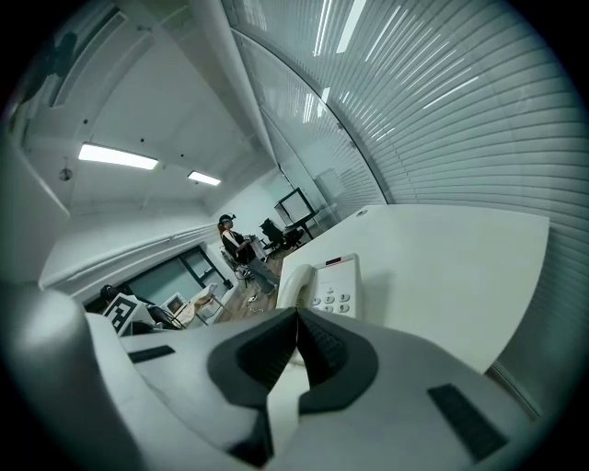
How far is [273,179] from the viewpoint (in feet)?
13.771

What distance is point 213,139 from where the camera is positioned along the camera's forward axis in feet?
8.399

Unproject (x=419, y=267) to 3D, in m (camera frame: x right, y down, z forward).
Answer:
(0.242, 0.057, 0.219)

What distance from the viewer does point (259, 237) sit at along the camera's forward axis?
4.581m

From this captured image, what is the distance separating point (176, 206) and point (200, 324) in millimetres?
3053

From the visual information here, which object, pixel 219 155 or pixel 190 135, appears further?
pixel 219 155

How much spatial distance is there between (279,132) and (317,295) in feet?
6.197

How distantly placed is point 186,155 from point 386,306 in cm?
390.5

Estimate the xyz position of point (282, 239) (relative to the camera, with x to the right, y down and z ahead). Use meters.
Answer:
(-0.281, 0.027, 3.006)

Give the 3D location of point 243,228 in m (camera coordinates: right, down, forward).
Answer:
(-1.756, -0.329, 4.486)

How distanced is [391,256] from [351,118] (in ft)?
1.855

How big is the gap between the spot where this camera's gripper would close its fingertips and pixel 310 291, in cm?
19.1

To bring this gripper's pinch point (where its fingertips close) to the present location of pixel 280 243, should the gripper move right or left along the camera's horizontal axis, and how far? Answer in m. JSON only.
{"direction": "left", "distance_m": 0.343}

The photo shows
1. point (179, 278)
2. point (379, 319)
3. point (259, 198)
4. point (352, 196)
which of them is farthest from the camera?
point (259, 198)

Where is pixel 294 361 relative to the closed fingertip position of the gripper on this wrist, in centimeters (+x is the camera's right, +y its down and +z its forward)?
(0.5, 15.4, 8.4)

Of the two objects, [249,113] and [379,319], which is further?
[249,113]

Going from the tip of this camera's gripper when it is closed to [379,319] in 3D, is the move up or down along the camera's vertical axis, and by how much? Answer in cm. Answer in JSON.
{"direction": "down", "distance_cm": 8.0}

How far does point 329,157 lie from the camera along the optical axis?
0.868 metres

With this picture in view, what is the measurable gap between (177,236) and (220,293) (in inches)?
75.10

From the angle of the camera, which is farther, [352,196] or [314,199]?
[314,199]

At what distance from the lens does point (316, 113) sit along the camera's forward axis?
610 millimetres

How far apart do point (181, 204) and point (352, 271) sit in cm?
469.0

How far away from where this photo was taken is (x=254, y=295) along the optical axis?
2.704 meters

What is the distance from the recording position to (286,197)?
2016mm

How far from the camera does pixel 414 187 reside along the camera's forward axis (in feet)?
1.311

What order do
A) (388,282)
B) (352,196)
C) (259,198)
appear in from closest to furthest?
(388,282)
(352,196)
(259,198)

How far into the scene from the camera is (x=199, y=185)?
3.502m
